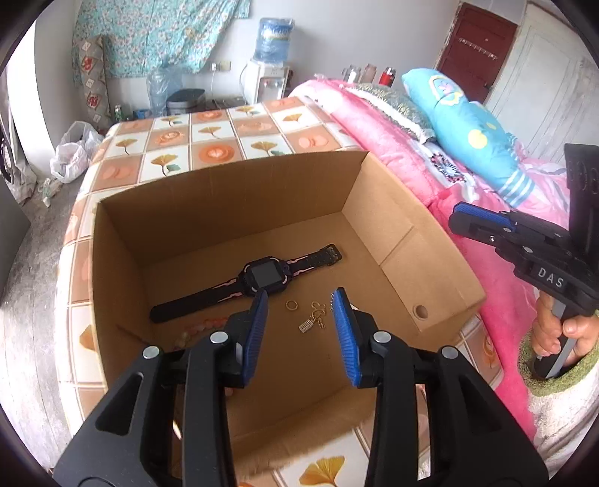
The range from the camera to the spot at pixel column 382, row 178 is 26 centimetres.
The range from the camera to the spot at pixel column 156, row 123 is 42 centimetres.
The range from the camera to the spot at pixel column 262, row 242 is 29 centimetres.
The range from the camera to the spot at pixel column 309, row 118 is 49 centimetres.
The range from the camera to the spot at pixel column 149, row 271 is 23 centimetres.
